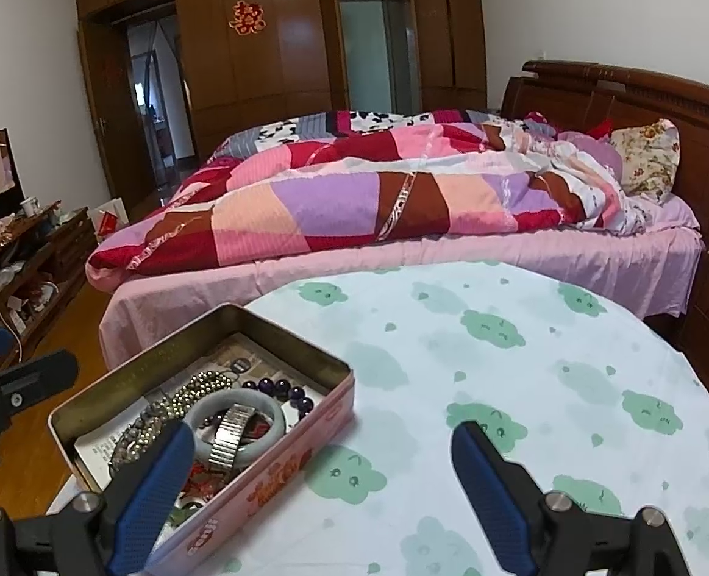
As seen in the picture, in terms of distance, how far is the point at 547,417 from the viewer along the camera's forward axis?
0.259 meters

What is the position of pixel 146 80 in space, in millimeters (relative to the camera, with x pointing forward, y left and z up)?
(3291, 2261, 2456)

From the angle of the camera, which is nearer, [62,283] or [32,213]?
[32,213]

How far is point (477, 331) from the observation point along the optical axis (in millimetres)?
354

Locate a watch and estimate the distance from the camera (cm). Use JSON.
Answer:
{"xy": [230, 434], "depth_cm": 21.1}

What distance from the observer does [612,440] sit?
228 millimetres

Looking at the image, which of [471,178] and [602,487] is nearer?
[602,487]

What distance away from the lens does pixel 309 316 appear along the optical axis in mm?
385

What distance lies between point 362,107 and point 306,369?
388.9 cm

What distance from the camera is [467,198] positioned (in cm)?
92.1

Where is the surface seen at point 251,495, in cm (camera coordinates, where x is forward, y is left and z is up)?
(19.4, 6.1, -12.5)

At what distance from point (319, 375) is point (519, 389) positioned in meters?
0.171

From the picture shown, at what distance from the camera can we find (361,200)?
0.863 meters

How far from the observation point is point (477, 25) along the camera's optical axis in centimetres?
267.6

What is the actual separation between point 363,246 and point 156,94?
4.170m

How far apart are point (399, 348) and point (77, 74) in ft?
11.564

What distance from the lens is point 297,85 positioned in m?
2.831
